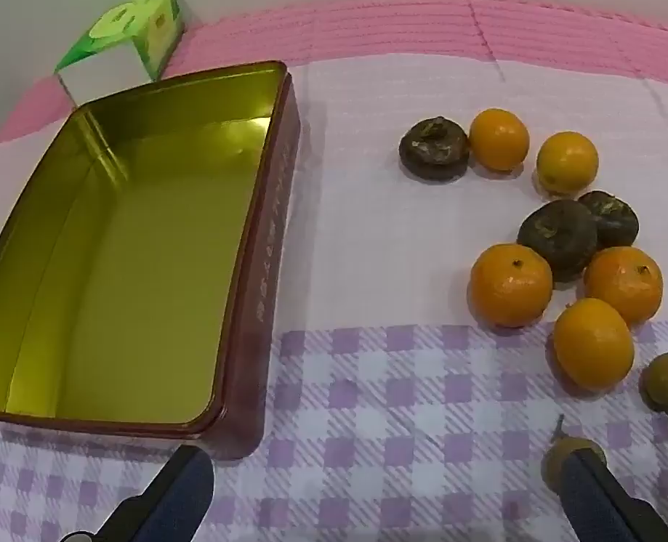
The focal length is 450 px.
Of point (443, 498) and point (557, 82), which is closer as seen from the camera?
point (443, 498)

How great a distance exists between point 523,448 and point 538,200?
0.474 ft

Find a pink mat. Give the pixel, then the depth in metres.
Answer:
(528, 29), 0.360 metres

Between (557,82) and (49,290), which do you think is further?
(557,82)

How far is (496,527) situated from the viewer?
0.149 m

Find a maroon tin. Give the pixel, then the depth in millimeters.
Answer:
(267, 269), 211 millimeters

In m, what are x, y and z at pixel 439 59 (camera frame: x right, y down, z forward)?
(0.081, -0.175, 0.332)

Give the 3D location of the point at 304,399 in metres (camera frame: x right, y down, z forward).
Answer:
(-0.014, 0.057, 0.194)

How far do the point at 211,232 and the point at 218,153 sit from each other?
0.071 m

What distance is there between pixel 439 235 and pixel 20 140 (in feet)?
1.473

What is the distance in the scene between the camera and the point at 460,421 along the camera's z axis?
0.582ft

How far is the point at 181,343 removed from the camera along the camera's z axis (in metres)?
0.218

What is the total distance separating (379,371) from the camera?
0.195m

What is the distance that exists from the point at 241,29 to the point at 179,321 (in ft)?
1.116

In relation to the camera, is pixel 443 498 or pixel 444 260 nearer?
pixel 443 498

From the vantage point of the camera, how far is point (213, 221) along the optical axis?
0.262m

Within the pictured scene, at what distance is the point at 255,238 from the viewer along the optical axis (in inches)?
7.57

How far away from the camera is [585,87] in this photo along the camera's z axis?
0.987 ft

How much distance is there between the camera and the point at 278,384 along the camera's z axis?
19.9cm
